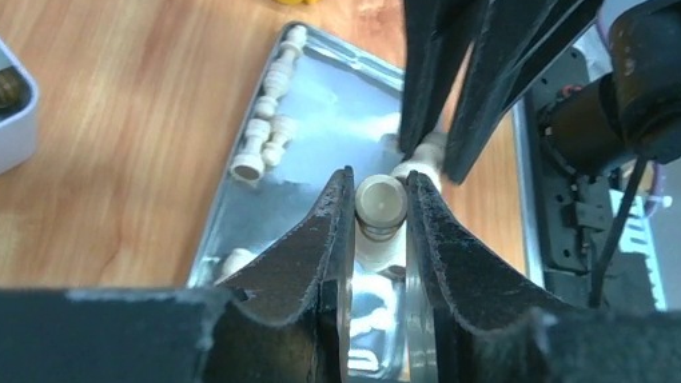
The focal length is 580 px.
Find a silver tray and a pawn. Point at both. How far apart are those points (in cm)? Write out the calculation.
Silver tray: pixel (343, 94), depth ~ 37.1 cm
Pawn: pixel (285, 124), depth ~ 32.2 cm
Gap in the image plane ~ 3.5 cm
Depth gap = 37.1 - 32.2 = 4.9 cm
Total distance = sqrt(gap in the image plane**2 + depth gap**2) = sqrt(3.5**2 + 4.9**2) = 6.0 cm
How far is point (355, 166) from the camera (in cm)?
35.2
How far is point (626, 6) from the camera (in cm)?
58.8
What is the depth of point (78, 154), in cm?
27.7
